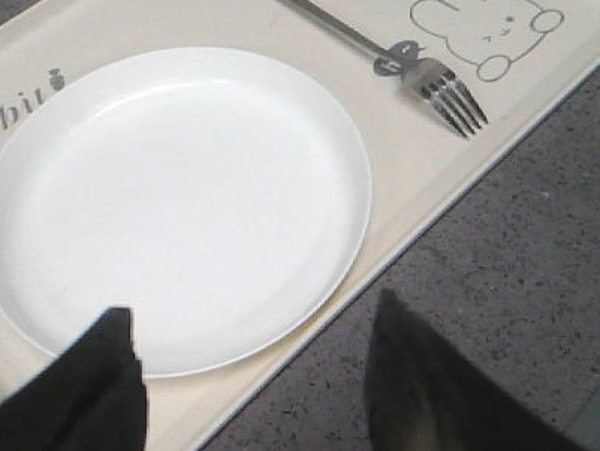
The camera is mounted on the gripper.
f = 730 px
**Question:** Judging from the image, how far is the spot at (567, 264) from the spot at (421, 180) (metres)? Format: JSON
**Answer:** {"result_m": 0.075}

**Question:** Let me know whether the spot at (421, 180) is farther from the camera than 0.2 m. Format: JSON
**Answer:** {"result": true}

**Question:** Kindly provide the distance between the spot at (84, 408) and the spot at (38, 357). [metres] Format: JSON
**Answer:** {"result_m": 0.251}

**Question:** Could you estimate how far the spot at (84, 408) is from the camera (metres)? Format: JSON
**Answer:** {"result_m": 0.088}

